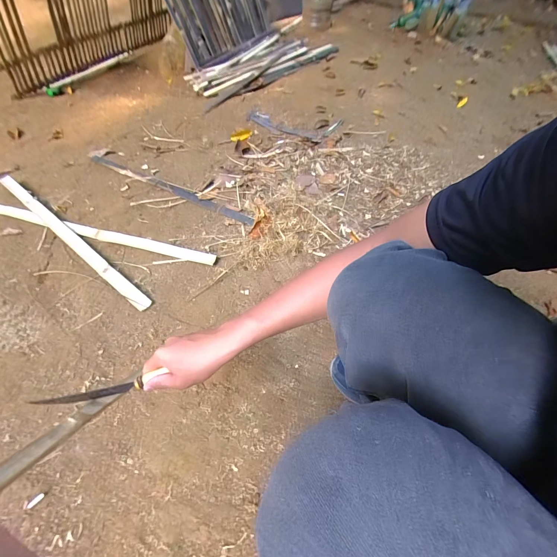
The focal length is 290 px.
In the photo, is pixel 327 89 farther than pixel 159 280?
Yes

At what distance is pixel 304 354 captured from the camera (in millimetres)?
684

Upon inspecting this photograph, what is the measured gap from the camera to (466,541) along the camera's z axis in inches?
4.71

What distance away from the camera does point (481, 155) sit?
1282mm

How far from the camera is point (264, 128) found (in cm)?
145.5

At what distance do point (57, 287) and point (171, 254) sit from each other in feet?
1.037

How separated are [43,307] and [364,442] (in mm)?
916

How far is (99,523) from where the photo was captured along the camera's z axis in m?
0.501

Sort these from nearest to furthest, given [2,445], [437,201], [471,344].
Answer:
[471,344] → [437,201] → [2,445]

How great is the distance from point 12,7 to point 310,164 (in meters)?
1.887

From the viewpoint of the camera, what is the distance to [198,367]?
15.56 inches

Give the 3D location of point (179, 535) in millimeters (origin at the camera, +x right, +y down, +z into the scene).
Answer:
(-166, 432, 487)

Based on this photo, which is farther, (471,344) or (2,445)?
(2,445)

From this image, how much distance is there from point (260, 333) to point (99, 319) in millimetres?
547

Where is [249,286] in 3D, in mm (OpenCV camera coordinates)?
(-80, 23, 808)

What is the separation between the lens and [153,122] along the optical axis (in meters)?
1.549

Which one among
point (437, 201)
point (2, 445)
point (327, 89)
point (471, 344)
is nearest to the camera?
point (471, 344)

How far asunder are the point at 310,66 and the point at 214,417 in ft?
8.474

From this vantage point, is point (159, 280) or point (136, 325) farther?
point (159, 280)

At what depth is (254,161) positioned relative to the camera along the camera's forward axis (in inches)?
48.33

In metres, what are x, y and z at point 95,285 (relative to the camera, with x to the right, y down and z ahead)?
(-0.503, 0.020, 0.800)

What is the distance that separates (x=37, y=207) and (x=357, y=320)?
120.9cm

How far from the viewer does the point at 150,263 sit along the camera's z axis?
2.839 ft
